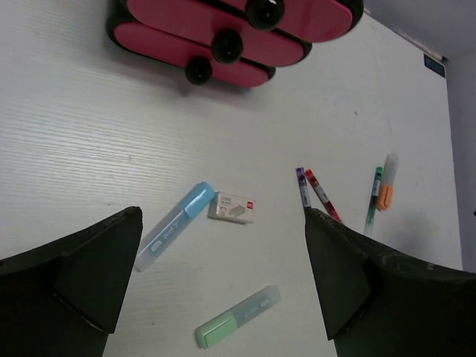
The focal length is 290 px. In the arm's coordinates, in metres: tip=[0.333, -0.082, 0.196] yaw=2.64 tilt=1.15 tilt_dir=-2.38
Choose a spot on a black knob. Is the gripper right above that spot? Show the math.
Black knob: at (265, 14)
Where the gripper would land: (129, 222)
Error right in the picture ≈ 0.050 m
Error up in the picture ≈ 0.153 m
Picture right, in the arm's axes = (cos(yaw), sin(yaw)) = (cos(2.64), sin(2.64)) = (-0.877, 0.481)
Picture up, in the arm's axes = (-sin(yaw), cos(yaw)) = (-0.481, -0.877)
Move = error right × picture right + error up × picture up = 0.050 × (-0.877, 0.481) + 0.153 × (-0.481, -0.877) = (-0.117, -0.110) m
Goal = tip + move = (0.333, -0.082) + (-0.117, -0.110) = (0.216, -0.192) m
Length of the move = √((-0.117)² + (-0.110)²) = 0.161 m
Lined up (within 0.02 m)? 0.161 ≥ 0.02, so no
